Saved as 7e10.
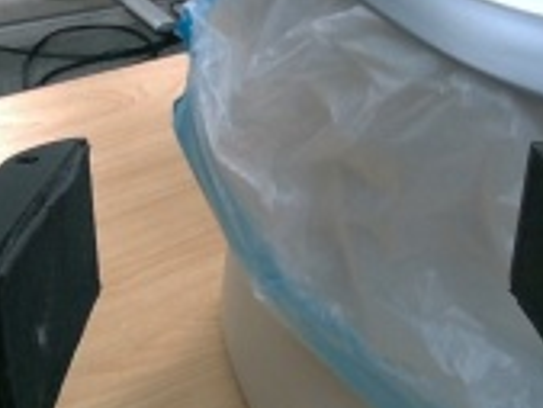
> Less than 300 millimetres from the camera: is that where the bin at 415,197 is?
yes
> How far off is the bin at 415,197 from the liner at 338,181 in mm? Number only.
27
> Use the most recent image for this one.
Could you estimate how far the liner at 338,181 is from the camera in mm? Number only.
210
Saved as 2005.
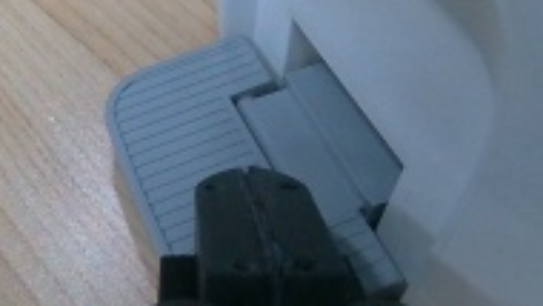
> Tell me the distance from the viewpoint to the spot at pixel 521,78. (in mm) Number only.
69
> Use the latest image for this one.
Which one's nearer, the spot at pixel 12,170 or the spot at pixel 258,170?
spot at pixel 258,170
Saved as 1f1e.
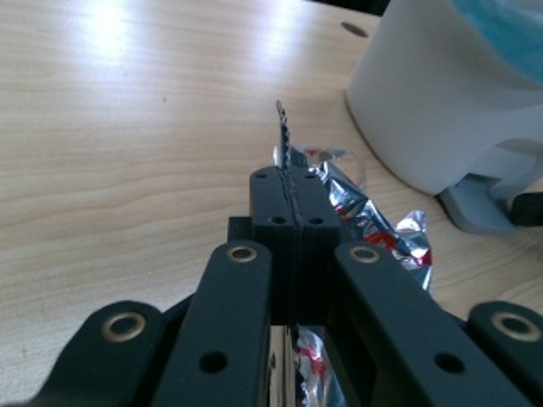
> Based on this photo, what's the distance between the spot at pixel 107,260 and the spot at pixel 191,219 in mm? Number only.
51
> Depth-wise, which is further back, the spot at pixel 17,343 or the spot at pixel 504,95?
spot at pixel 504,95
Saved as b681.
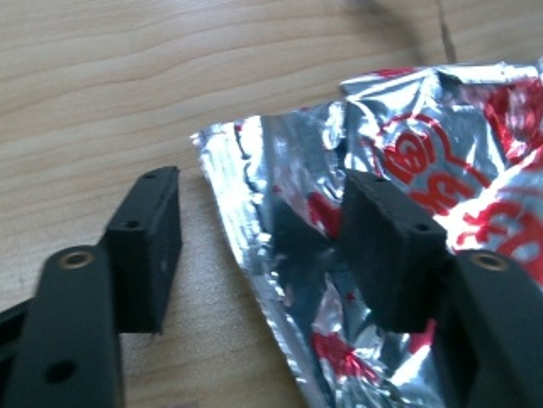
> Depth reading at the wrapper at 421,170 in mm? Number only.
110
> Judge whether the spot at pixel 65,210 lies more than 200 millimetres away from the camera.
no
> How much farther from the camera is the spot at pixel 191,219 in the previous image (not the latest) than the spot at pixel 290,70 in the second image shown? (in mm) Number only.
95
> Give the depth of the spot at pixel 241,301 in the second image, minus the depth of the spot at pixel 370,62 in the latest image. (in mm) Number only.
-80
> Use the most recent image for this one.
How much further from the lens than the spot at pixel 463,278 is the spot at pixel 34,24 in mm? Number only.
72
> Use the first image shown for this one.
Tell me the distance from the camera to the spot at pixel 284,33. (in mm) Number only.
218
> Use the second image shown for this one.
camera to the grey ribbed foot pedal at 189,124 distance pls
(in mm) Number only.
116
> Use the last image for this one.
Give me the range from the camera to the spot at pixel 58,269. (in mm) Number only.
65
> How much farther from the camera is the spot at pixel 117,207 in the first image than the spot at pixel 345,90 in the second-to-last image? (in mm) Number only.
66
